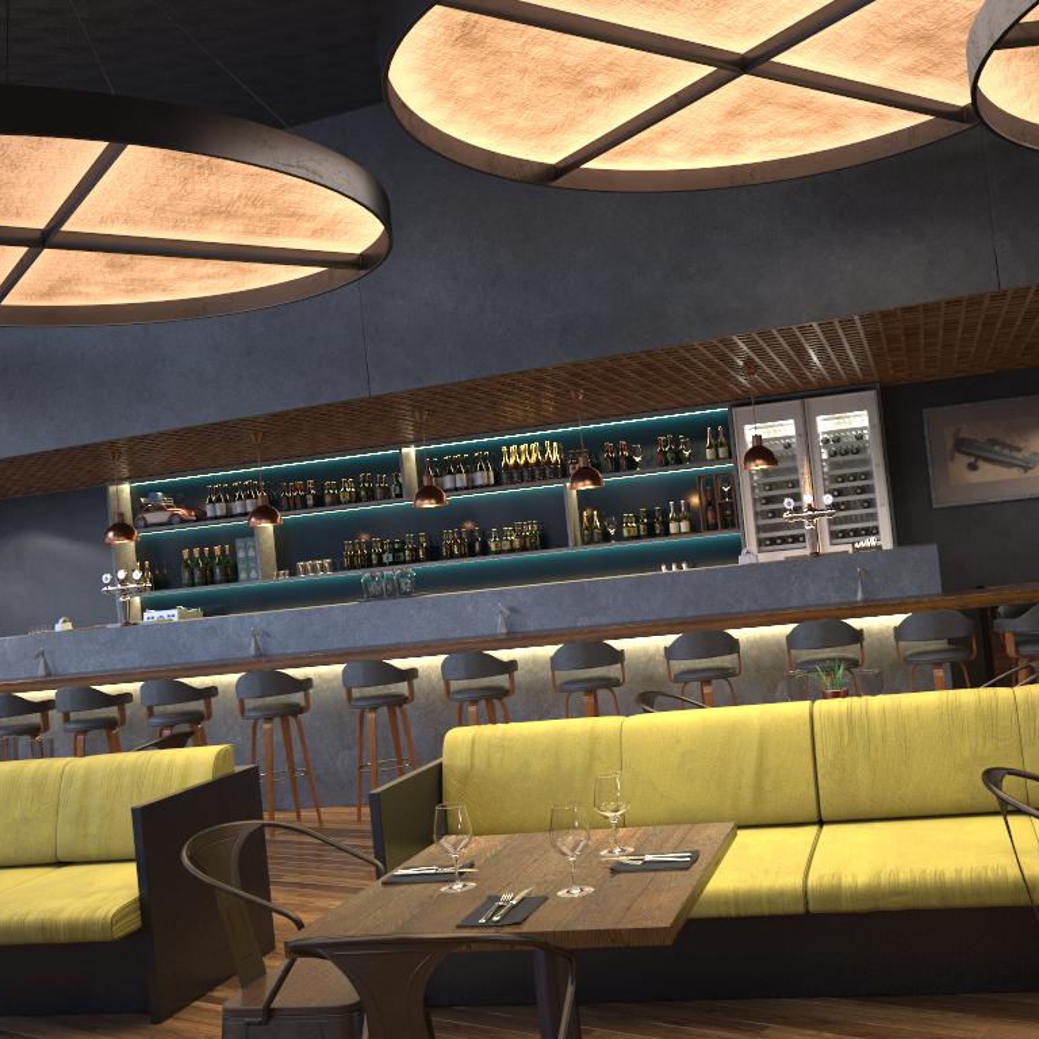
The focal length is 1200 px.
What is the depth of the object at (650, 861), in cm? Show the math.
Edges: (613, 864), (697, 859)
True size ≈ 21.2 cm
Size in pixels = √((697 - 613)² + (864 - 859)²) = 84 px
Depth = focal length · true size / size in pixels = 1200 · 21.2 / 84 = 302.9 cm
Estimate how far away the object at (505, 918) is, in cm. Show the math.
Edges: (458, 925), (547, 898)
True size ≈ 21.4 cm
Size in pixels = √((547 - 458)² + (925 - 898)²) = 93 px
Depth = focal length · true size / size in pixels = 1200 · 21.4 / 93 = 276.1 cm
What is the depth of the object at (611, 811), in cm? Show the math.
Edges: (607, 774), (617, 860)
True size ≈ 22.9 cm
Size in pixels = √((617 - 607)² + (860 - 774)²) = 87 px
Depth = focal length · true size / size in pixels = 1200 · 22.9 / 87 = 315.9 cm
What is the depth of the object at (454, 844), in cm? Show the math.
Edges: (451, 803), (456, 892)
True size ≈ 22.2 cm
Size in pixels = √((456 - 451)² + (892 - 803)²) = 89 px
Depth = focal length · true size / size in pixels = 1200 · 22.2 / 89 = 299.3 cm
